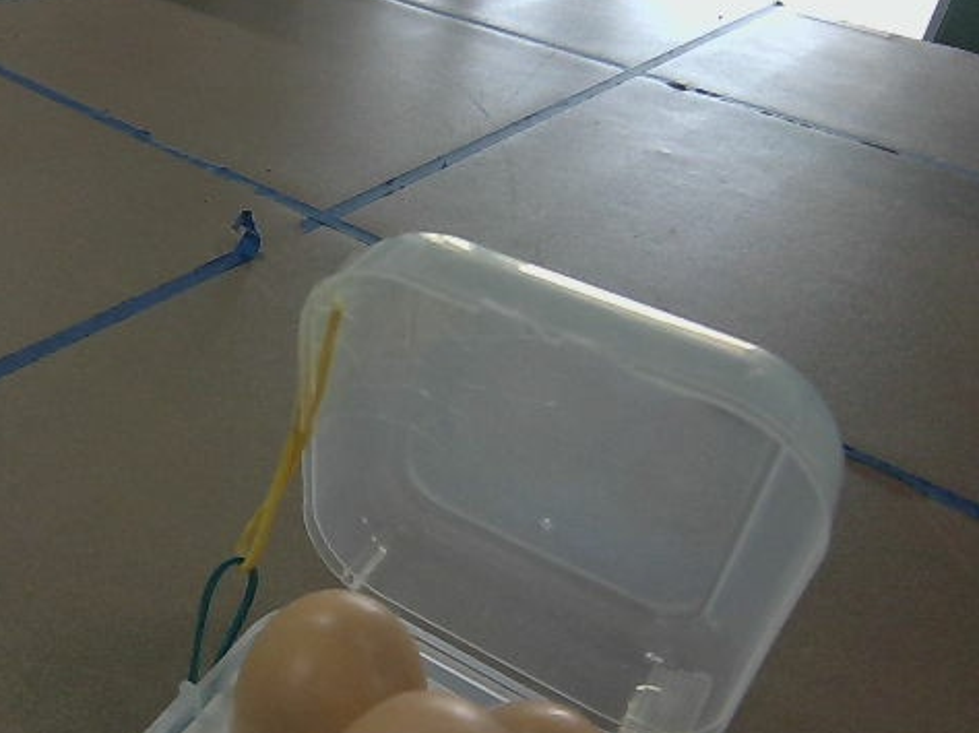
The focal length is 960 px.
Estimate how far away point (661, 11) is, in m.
0.96
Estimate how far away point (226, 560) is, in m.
0.29
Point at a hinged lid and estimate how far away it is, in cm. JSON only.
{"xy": [560, 471], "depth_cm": 19.8}
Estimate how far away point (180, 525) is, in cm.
30.8
